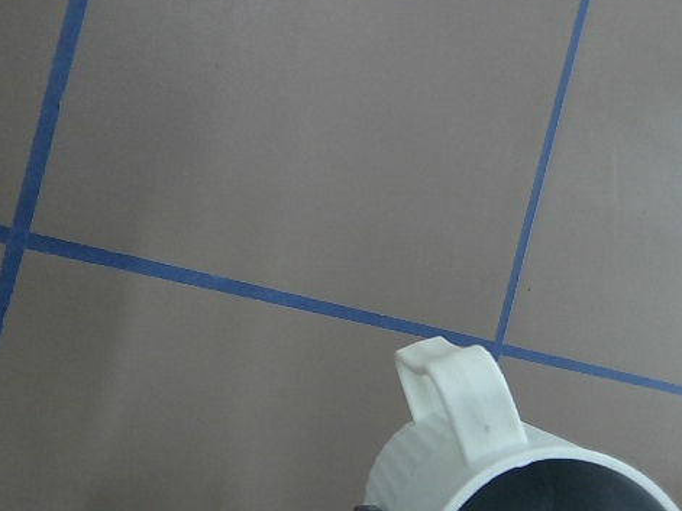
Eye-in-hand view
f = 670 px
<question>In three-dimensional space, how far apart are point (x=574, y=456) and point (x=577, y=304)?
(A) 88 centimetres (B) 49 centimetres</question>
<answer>B</answer>
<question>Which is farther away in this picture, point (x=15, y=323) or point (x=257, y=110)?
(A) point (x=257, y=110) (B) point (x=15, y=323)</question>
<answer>A</answer>
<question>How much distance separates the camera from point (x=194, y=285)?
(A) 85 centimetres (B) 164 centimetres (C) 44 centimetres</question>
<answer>C</answer>
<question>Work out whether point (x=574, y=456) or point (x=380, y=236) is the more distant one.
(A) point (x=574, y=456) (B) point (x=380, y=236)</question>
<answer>B</answer>
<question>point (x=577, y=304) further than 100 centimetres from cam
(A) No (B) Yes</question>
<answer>A</answer>
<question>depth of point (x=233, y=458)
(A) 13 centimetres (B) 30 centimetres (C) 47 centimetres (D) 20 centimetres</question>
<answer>C</answer>
